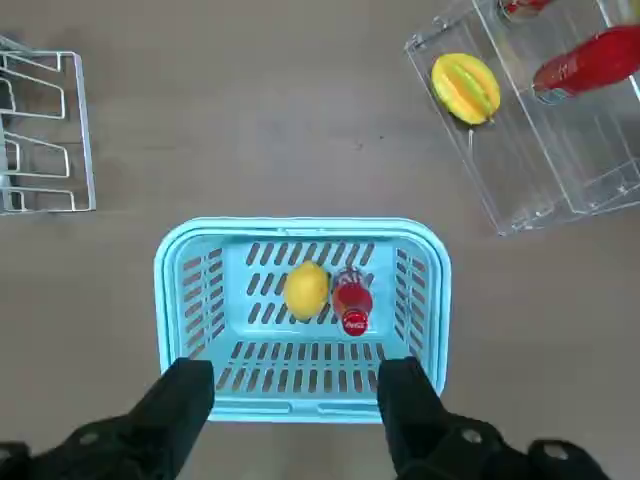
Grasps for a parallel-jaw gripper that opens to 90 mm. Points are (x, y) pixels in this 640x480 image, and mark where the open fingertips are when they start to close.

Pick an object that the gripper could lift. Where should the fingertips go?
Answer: [[442, 116], [484, 60]]

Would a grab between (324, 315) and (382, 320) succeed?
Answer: Yes

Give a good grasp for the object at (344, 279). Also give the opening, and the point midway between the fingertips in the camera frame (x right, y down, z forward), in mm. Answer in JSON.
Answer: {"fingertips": [[328, 316], [378, 309]], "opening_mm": 58, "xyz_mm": [35, 78, 442]}

